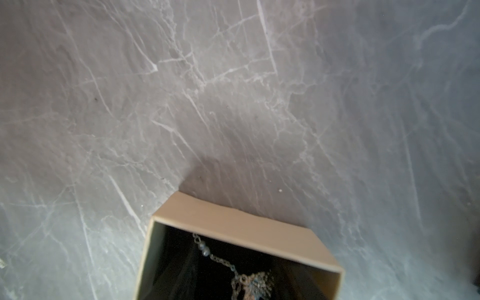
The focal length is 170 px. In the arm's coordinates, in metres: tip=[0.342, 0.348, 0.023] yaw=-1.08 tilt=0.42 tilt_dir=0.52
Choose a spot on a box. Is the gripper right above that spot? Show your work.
Box: pixel (289, 242)
Where the gripper would land: (236, 233)
Error right in the image: about 0.026 m
Error up in the image: about 0.009 m (as if seen from straight overhead; perspective puts the point's pixel below the landing spot)
Image right, in the arm's axes = (cos(yaw), sin(yaw)) = (cos(-1.08), sin(-1.08)) = (0.471, -0.882)
Image up, in the arm's axes = (-sin(yaw), cos(yaw)) = (0.882, 0.471)
Move = error right * image right + error up * image up = 0.026 * (0.471, -0.882) + 0.009 * (0.882, 0.471) = (0.020, -0.019) m
New position = tip + move = (0.342, 0.348) + (0.020, -0.019) = (0.362, 0.329) m
Distance to move = sqrt(0.020^2 + (-0.019)^2) = 0.028 m
Lined up (within 0.02 m)? 0.028 >= 0.02, so no
